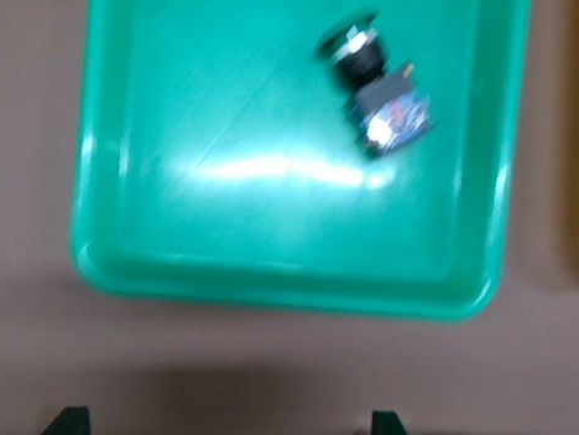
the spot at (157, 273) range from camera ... 27.9 cm
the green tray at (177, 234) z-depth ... 29.5 cm
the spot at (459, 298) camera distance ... 29.3 cm
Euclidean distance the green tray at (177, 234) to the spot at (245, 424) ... 12.8 cm
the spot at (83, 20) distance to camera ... 29.4 cm
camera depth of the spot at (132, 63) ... 29.5 cm
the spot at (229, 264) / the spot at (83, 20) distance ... 17.4 cm
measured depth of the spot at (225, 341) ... 29.7 cm
